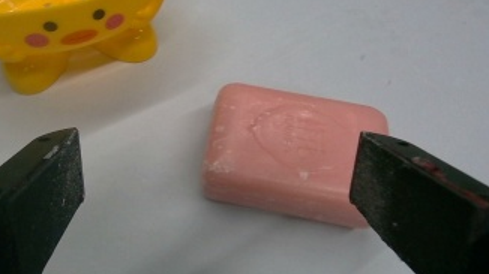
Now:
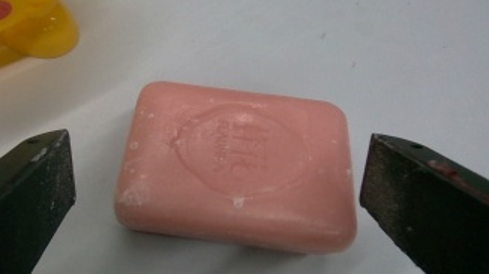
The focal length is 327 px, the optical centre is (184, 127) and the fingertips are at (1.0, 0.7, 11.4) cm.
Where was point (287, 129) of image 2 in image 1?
[340, 124]
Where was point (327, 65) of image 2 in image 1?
[367, 81]
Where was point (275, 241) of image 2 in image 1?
[330, 209]
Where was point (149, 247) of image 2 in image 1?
[222, 215]
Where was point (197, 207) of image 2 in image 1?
[271, 176]
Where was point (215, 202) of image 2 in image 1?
[285, 174]
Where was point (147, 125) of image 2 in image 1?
[230, 114]
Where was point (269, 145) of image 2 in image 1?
[326, 136]
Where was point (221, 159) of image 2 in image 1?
[289, 143]
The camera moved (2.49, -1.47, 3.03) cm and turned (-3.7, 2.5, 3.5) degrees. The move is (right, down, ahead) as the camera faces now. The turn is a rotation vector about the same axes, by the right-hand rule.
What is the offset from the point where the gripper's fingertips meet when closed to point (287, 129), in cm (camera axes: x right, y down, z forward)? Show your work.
Same point in image 1: (340, 124)
Lens distortion: small
Without the rotation = (340, 124) rotated by (3.7, -2.5, -3.5) degrees = (322, 94)
Parallax in x = 322 - 287 = 35 px
Pixels from centre = 322 - 184 = 138 px
Depth = (focal length * move right - pixels from centre * move ahead) / parallax = (327 * 2.49 - 138 * 3.03) / 35 = (814.23 - 418.14) / 35 = 396.09 / 35 = 11.3 cm
Right of the camera = (x - centre x) * depth / focal length = (287 - 184) * 11.3 / 327 = 3.6 cm
Down from the camera = (y - centre y) * depth / focal length = (129 - 127) * 11.3 / 327 = 0.1 cm
From the fingertips = (right, down, depth) - fingertips = (3.6, 0.1, 11.3) - (1.0, 0.7, 11.4) = (2.6, -0.6, -0.1) cm
Between the fingers? maybe
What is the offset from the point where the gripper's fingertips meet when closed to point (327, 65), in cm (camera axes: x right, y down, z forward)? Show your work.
Same point in image 1: (367, 81)
Lens distortion: small
Without the rotation = (367, 81) rotated by (3.7, -2.5, -3.5) degrees = (347, 50)
Parallax in x = 347 - 327 = 20 px
Pixels from centre = 347 - 184 = 163 px
Depth = (focal length * move right - pixels from centre * move ahead) / parallax = (327 * 2.49 - 163 * 3.03) / 20 = (814.23 - 493.89) / 20 = 320.34 / 20 = 16.0 cm
Right of the camera = (x - centre x) * depth / focal length = (327 - 184) * 16.0 / 327 = 7.0 cm
Down from the camera = (y - centre y) * depth / focal length = (65 - 127) * 16.0 / 327 = -3.0 cm
From the fingertips = (right, down, depth) - fingertips = (7.0, -3.0, 16.0) - (1.0, 0.7, 11.4) = (6.0, -3.7, 4.6) cm
Between the fingers? no
